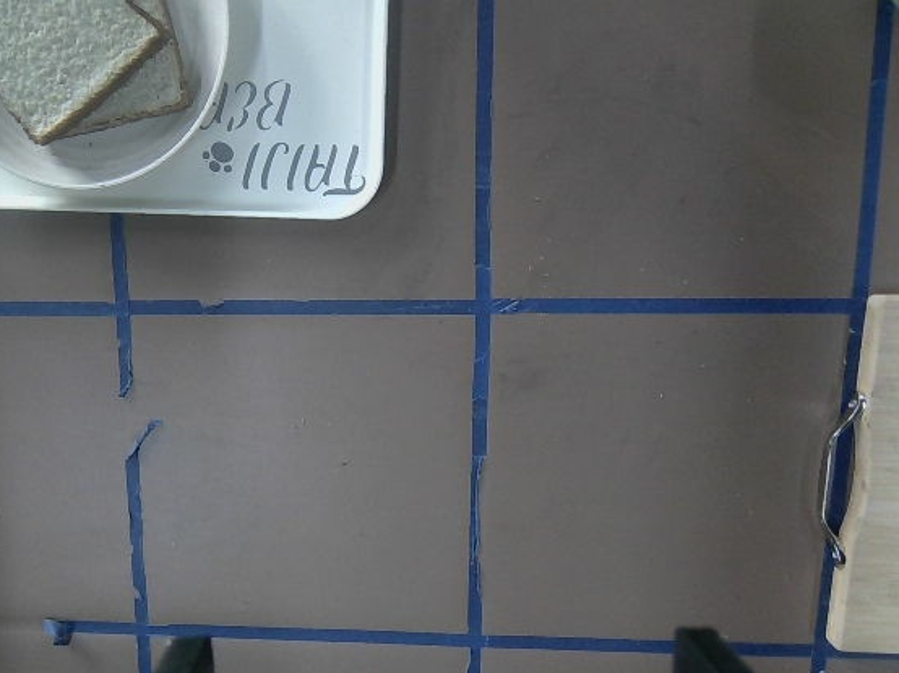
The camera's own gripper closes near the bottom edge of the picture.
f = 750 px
Shift the hand to face the plate near (114, 156): how much over and up or down? Report lengths in centimeters. -> left 19.1 centimetres / up 16.5 centimetres
How deep is the plate near (114, 156) relative to the fingertips, in the gripper's pointing direction? Report lengths in centimeters. -> 35.8 centimetres
